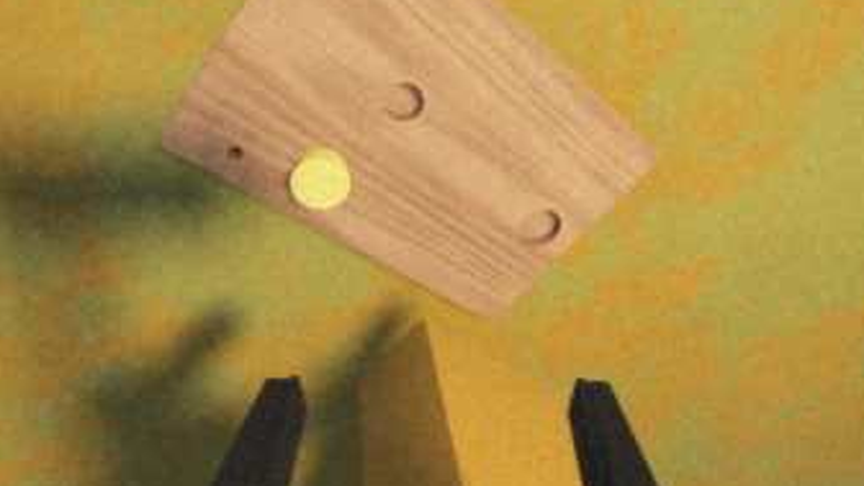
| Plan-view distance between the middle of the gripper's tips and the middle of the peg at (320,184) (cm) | 2.8 centimetres |
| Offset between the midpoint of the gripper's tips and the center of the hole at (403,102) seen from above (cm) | 3.6 centimetres |
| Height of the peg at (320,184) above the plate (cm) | 0.8 centimetres |
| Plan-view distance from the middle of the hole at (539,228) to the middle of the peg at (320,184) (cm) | 8.6 centimetres |
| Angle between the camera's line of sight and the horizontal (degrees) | 54 deg |
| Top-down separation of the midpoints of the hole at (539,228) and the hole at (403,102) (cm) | 7.5 centimetres |
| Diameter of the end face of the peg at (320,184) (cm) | 1.8 centimetres |
